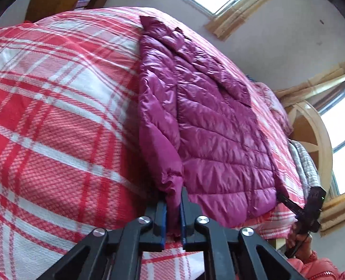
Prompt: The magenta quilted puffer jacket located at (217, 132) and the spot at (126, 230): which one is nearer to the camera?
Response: the spot at (126, 230)

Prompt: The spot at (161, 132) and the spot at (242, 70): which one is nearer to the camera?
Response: the spot at (161, 132)

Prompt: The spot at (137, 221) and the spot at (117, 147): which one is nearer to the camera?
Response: the spot at (137, 221)

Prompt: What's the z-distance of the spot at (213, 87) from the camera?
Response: Depth: 29.2 cm.

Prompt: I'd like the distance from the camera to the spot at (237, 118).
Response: Around 28.2 cm.

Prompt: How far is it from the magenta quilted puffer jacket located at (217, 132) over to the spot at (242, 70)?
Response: Best guess: 256.4 cm.

